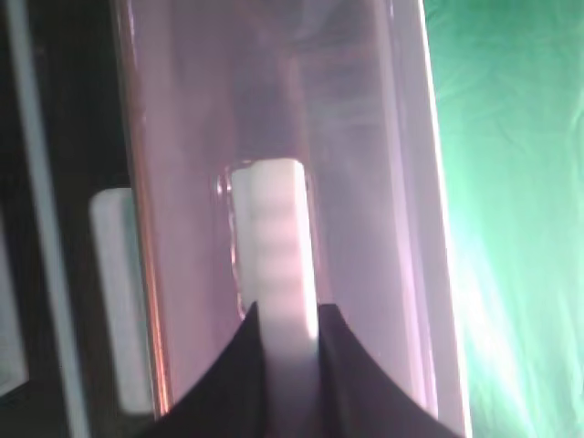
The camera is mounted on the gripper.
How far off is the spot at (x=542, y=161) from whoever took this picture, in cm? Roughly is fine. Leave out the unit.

39

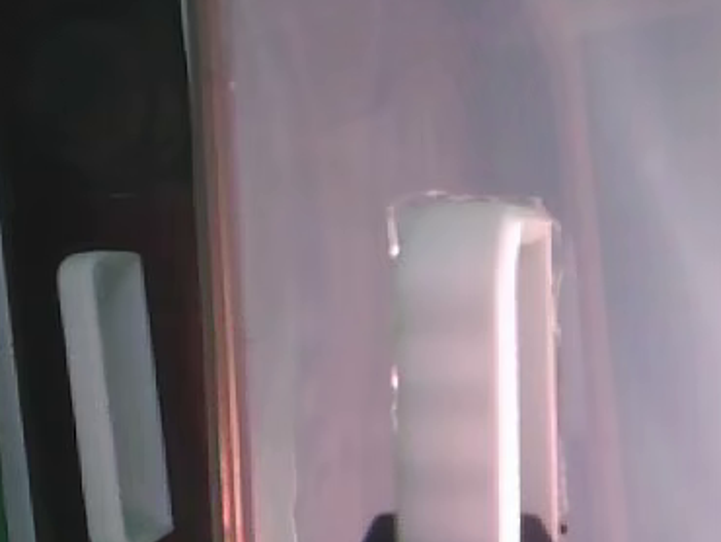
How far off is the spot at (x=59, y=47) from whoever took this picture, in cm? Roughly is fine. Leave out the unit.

39

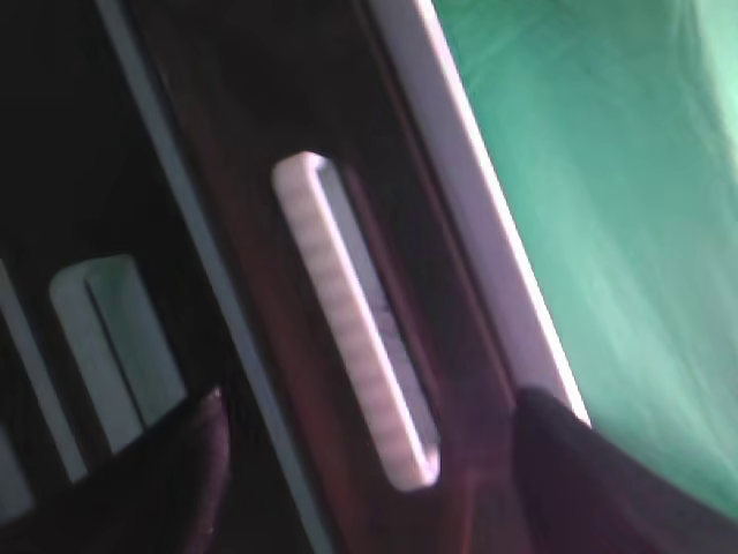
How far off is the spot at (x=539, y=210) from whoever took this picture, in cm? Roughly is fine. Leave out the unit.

40

